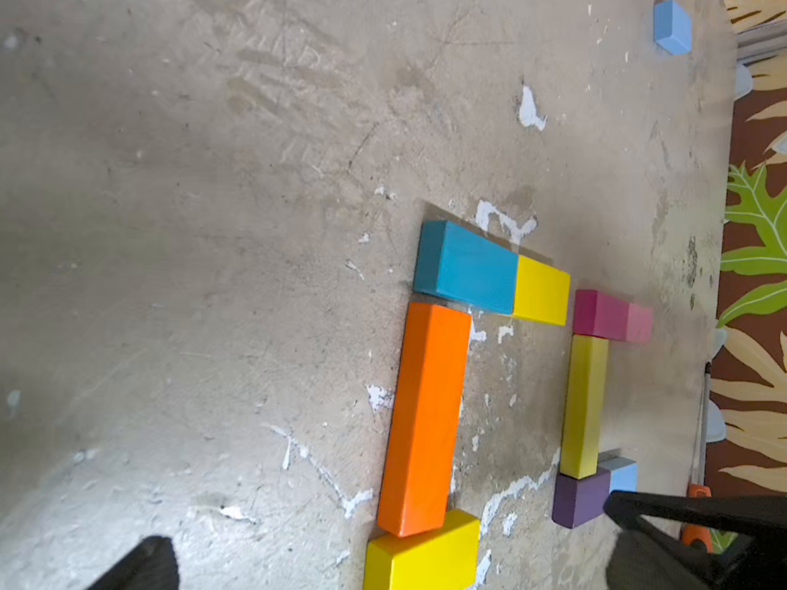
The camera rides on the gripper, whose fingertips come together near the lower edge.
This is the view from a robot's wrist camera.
What is the remaining forward travel for the fingers to reach the pink block at (609, 318)?
(a) 9 inches (b) 15 inches (c) 5 inches (d) 25 inches
Answer: a
What is the remaining forward travel for the fingers to reach the purple block at (577, 494)?
(a) 10 inches (b) 6 inches
Answer: b
What is the remaining forward travel for the fingers to reach the thin yellow block at (542, 295)?
(a) 6 inches (b) 23 inches (c) 12 inches
Answer: a
What is the remaining forward travel for the fingers to reach the teal block at (466, 270)?
(a) 5 inches (b) 3 inches
Answer: a
To have my jaws aim straight at the teal block at (466, 270), which way in my camera view: up or down?
(a) up (b) down
Answer: a
Tell me which way, left or right, the TCP should go for the thin yellow block at (542, 295).
(a) right (b) left
Answer: a
